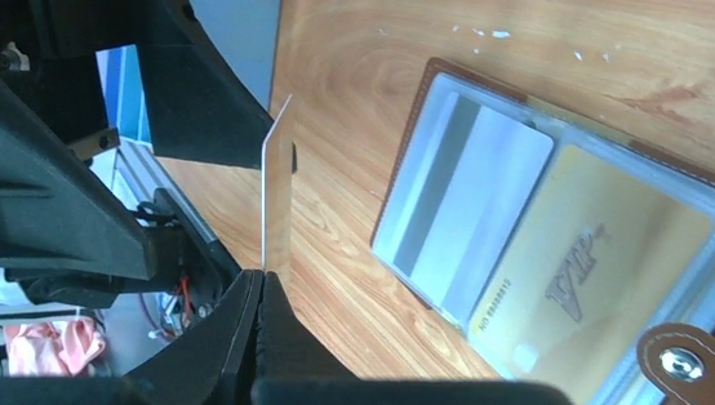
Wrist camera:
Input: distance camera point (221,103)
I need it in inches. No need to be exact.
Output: 9 in
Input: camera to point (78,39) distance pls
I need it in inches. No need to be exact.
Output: 8 in
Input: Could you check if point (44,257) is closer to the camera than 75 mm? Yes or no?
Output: No
